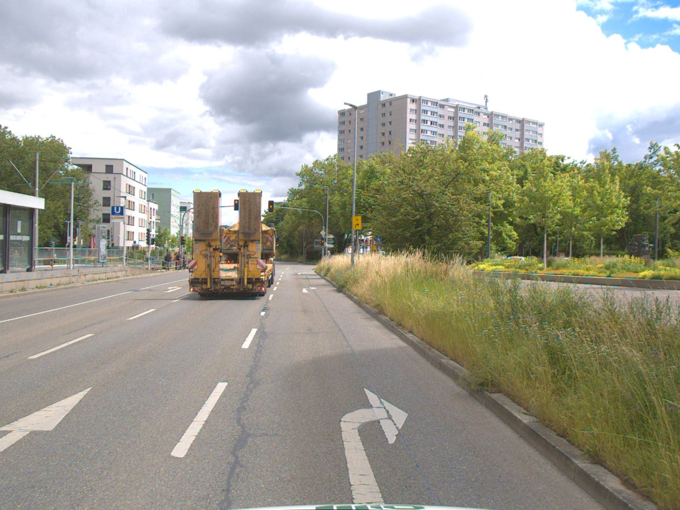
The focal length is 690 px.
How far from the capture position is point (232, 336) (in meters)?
12.8

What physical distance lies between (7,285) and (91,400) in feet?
62.9

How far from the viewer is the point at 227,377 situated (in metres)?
8.48

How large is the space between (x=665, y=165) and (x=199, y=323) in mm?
20744

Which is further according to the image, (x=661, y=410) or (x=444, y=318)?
(x=444, y=318)

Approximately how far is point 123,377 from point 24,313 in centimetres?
1094

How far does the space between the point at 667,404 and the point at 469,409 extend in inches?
102

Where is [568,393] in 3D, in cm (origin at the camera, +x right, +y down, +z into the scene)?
(188, 109, 568)

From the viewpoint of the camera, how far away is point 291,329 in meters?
14.1

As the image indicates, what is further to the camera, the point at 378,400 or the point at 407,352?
the point at 407,352

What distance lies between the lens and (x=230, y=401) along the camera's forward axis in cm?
718

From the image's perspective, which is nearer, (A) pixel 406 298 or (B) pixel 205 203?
(A) pixel 406 298

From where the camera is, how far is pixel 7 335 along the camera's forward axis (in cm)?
1300

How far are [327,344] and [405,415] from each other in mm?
5403

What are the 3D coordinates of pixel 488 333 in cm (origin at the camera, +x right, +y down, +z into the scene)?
(185, 94, 860)

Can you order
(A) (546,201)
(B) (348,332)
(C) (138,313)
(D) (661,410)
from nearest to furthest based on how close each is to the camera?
(D) (661,410) < (B) (348,332) < (C) (138,313) < (A) (546,201)

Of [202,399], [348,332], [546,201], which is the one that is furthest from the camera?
[546,201]

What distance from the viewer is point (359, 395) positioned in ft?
24.6

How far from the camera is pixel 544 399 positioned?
19.5ft

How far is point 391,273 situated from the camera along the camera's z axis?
17.8m

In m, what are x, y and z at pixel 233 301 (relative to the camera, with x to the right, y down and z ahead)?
(-3.43, 1.44, 22.16)

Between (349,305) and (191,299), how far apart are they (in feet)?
19.7

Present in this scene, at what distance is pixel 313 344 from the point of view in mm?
11792
